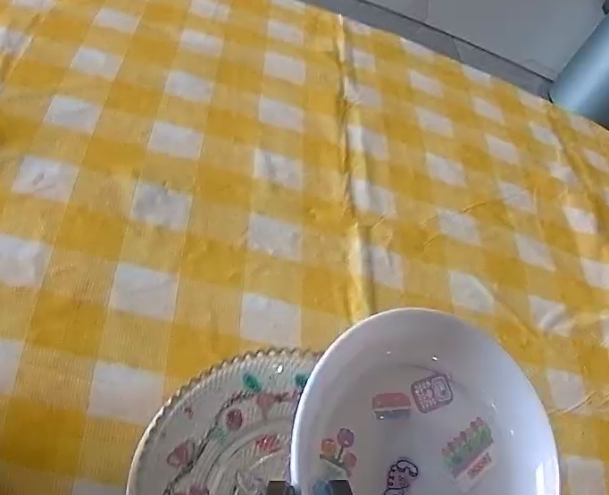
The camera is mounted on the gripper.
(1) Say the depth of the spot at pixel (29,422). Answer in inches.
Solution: 9.5 inches
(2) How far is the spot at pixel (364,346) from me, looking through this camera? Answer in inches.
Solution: 7.1 inches
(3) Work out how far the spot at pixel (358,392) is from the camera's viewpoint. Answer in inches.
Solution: 7.1 inches
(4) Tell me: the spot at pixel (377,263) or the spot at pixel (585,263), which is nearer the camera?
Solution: the spot at pixel (377,263)
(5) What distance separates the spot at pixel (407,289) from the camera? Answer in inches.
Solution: 14.6 inches
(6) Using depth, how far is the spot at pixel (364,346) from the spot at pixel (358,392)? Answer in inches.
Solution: 0.5 inches
